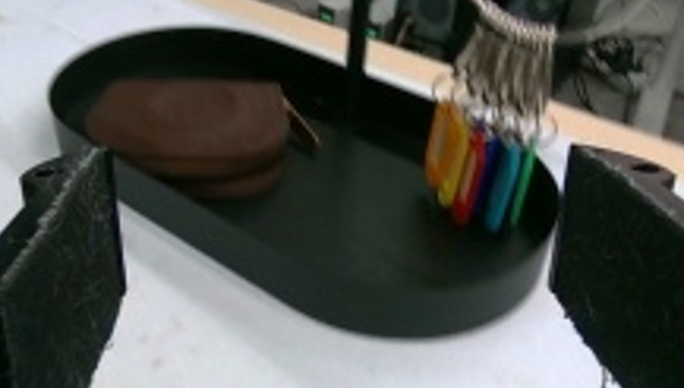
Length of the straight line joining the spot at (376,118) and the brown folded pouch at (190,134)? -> The real-world distance between the spot at (376,118) and the brown folded pouch at (190,134) is approximately 11.7 cm.
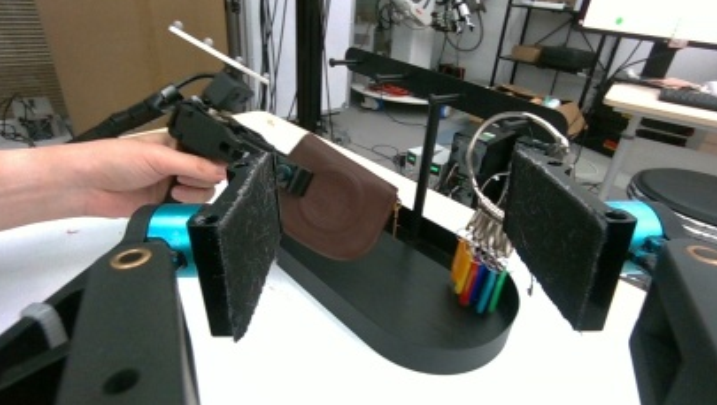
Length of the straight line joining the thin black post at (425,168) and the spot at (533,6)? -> The real-world distance between the thin black post at (425,168) and the spot at (533,6) is approximately 301.9 cm.
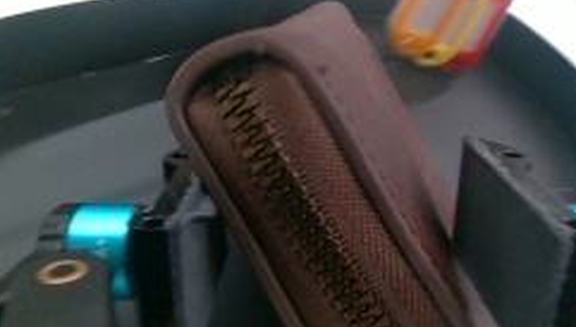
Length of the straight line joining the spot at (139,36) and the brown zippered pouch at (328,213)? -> The real-world distance between the spot at (139,36) and the brown zippered pouch at (328,213) is approximately 12.2 cm.
